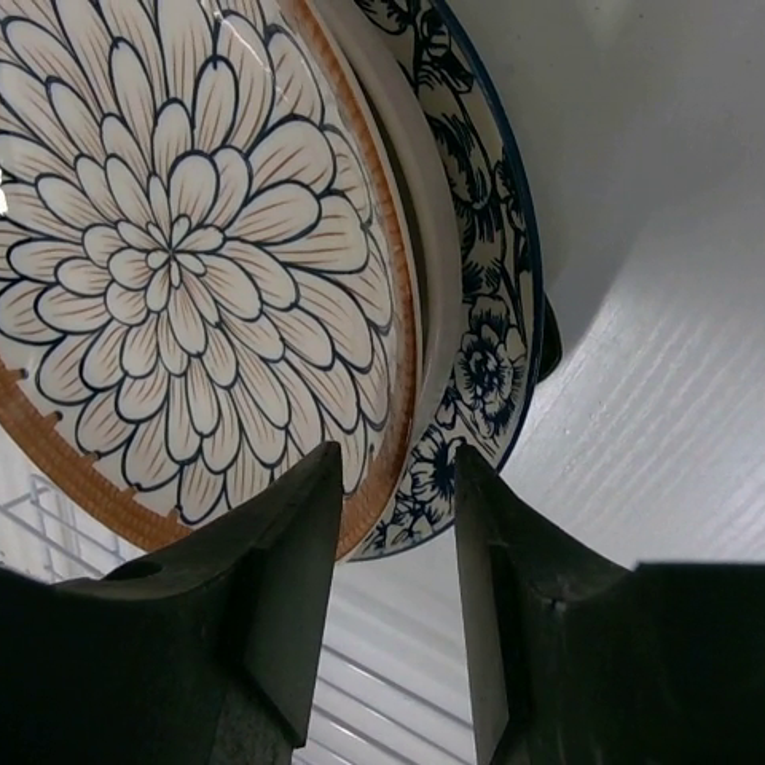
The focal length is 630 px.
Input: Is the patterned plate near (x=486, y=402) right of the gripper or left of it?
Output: To reach the patterned plate near (x=486, y=402), the hand has to go right.
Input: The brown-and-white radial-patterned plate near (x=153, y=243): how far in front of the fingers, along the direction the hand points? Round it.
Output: To be level with the brown-and-white radial-patterned plate near (x=153, y=243), the gripper must still advance 8 cm.
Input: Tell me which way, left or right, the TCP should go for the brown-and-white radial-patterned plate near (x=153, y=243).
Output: The brown-and-white radial-patterned plate near (x=153, y=243) lies to the gripper's left.
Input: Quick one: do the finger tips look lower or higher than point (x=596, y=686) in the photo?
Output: The finger tips are higher in the photo.
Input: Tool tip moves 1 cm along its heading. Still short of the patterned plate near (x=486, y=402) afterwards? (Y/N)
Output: Y
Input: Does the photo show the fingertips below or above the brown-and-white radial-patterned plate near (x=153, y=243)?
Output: The fingertips appear below the brown-and-white radial-patterned plate near (x=153, y=243) in the photo.
